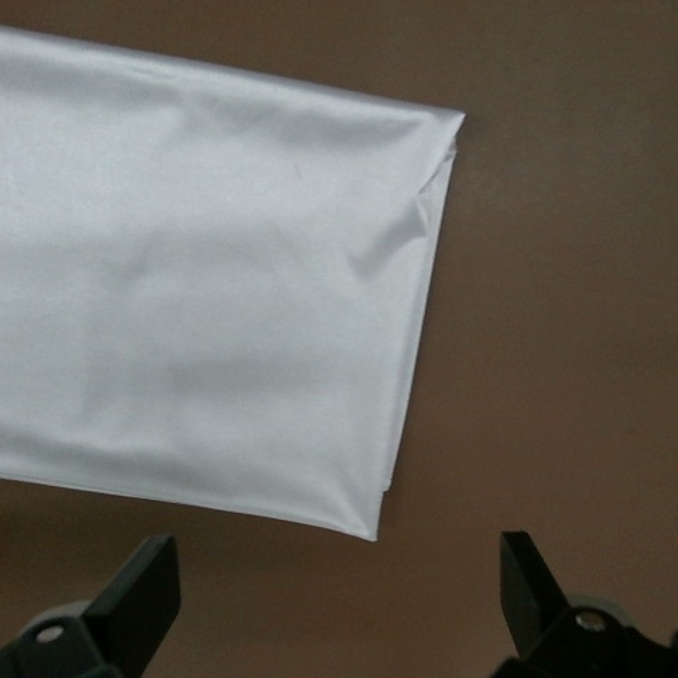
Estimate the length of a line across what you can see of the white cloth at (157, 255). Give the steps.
Real size ≈ 34.6 cm
Edge pixels: (113, 493), (193, 65)
Size in pixels = sqrt((193 - 113)^2 + (493 - 65)^2) = 435 px
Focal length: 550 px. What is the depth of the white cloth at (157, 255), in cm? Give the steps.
Distance from the camera = focal length * real size / size in pixels = 550 * 34.6 / 435 = 43.7 cm
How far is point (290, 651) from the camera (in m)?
0.509
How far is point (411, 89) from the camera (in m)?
0.399
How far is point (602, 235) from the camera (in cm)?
42.5
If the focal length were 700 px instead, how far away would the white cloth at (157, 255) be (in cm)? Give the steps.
Distance from the camera = focal length * real size / size in pixels = 700 * 34.6 / 435 = 55.7 cm
